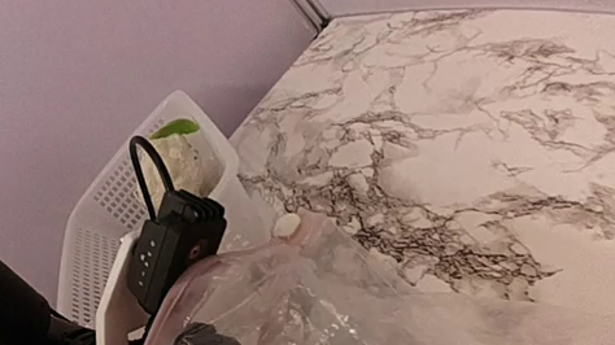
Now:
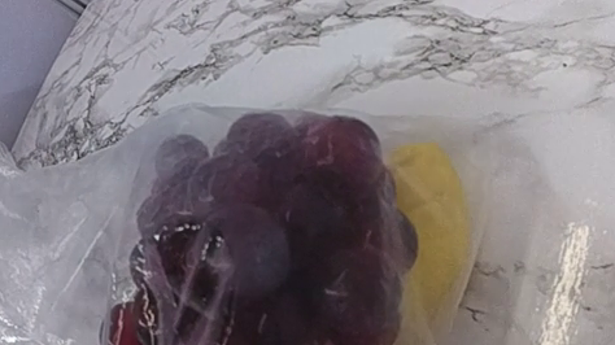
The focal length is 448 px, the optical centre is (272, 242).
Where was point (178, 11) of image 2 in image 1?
[520, 102]
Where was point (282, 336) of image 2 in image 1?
moved
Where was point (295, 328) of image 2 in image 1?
moved
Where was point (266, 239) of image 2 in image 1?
out of view
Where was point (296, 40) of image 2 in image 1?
out of view
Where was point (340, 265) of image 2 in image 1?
out of view
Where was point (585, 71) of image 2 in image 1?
out of view
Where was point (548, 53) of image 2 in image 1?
out of view
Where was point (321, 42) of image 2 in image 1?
out of view
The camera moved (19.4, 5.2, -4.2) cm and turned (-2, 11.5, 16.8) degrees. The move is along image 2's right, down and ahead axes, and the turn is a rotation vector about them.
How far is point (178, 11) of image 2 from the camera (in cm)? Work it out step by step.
Same point in image 1: (520, 102)
Lens distortion: too large to triangulate
Depth ≈ 40.1 cm
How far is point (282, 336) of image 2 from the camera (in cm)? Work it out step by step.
Same point in image 1: it moved, so can't triangulate
Depth ≈ 8.7 cm
